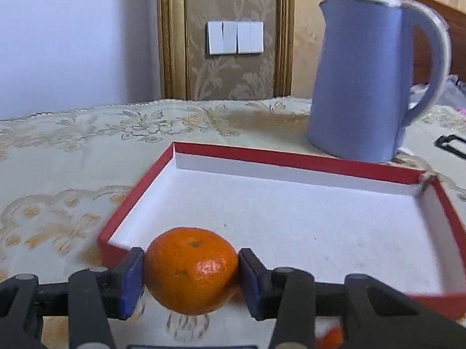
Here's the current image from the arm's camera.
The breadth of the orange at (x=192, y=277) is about 3.7cm.
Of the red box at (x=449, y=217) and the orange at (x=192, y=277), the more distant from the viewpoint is the red box.
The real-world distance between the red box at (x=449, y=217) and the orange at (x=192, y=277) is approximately 29.7cm.
